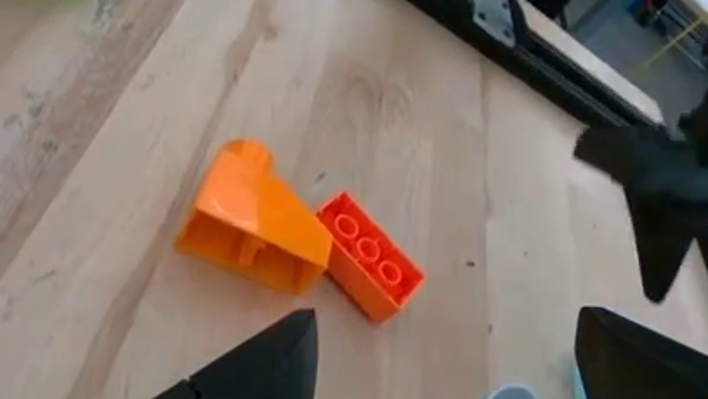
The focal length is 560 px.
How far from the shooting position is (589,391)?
0.094 meters

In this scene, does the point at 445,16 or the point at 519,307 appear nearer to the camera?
the point at 519,307

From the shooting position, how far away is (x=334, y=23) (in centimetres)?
42.7

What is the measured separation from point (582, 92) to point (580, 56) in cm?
11.6

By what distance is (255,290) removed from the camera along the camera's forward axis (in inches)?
10.38

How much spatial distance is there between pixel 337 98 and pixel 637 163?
197 mm

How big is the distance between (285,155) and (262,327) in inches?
4.22

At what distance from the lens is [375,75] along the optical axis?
419 mm

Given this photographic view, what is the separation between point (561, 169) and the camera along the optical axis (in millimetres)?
497

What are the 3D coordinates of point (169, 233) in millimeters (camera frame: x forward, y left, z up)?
(257, 82, -16)

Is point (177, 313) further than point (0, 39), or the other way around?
point (0, 39)

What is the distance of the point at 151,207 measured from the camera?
0.260m

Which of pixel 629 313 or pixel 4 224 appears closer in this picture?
pixel 4 224

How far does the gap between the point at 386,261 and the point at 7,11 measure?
0.217 m

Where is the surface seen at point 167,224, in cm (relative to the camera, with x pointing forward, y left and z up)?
(25.9, 8.4, -1.2)

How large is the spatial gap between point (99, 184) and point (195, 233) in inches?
1.83

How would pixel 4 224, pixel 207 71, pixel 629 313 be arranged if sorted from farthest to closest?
1. pixel 629 313
2. pixel 207 71
3. pixel 4 224

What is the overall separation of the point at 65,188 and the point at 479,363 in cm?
22.7

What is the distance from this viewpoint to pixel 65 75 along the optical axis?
27.6 centimetres

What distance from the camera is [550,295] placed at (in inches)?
15.06

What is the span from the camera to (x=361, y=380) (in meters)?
0.265

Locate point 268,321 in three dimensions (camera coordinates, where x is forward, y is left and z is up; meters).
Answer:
(0.257, 0.039, -0.056)

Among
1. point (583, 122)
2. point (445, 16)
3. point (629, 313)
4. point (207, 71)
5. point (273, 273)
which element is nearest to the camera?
point (273, 273)
